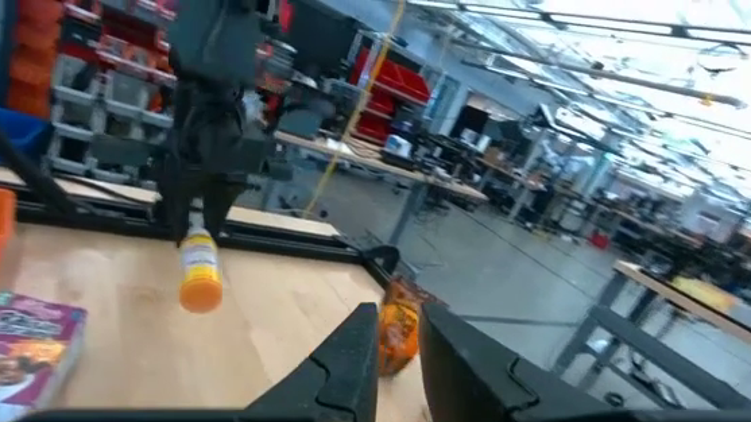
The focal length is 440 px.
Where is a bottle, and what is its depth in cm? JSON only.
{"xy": [200, 294], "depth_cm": 36.5}
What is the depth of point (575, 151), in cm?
514.1
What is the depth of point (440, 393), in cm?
8.6
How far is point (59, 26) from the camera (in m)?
1.858
